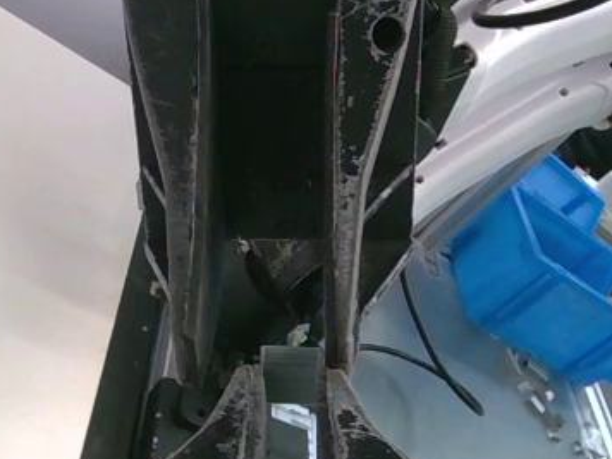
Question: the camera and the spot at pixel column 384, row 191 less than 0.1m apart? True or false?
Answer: False.

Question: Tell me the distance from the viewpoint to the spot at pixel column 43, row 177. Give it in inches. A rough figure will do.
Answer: 21in.

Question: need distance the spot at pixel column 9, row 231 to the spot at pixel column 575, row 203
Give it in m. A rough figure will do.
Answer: 0.79m.

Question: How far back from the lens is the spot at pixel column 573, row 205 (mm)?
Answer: 1034mm.

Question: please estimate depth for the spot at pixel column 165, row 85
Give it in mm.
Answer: 171mm.

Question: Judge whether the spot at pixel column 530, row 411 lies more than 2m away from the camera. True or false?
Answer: False.

